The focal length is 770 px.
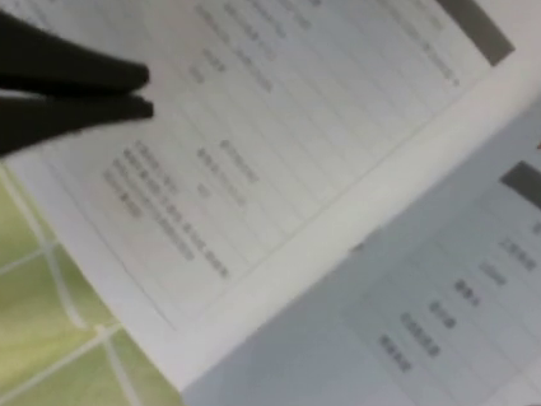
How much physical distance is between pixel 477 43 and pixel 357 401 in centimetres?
11.3

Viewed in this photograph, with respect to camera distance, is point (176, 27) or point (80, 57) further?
point (176, 27)

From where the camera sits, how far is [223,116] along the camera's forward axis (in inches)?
9.85

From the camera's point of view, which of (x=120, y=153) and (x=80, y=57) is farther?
(x=120, y=153)

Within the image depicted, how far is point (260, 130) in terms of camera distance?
24.6 centimetres

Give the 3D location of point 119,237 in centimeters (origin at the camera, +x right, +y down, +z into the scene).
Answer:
(-4.9, 1.1, 24.8)

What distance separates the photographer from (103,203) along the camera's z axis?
25.2cm

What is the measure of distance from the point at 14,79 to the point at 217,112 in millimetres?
90

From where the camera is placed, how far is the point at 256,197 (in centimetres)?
23.9

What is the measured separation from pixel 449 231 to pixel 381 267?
2.2 centimetres

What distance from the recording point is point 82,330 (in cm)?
24.3

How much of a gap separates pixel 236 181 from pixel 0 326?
88 mm

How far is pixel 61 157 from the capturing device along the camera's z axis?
0.861 ft

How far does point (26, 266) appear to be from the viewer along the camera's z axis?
252 millimetres

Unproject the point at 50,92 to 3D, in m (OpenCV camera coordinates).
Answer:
(-0.051, -0.026, 0.183)

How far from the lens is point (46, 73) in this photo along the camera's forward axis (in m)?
0.175

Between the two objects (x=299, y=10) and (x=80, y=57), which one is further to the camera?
(x=299, y=10)

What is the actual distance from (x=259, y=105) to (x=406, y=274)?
72 millimetres

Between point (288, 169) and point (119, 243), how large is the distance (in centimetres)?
6.0

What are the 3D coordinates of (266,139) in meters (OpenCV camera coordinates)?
(-0.001, -0.020, 0.244)

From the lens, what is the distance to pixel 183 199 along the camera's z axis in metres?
0.245
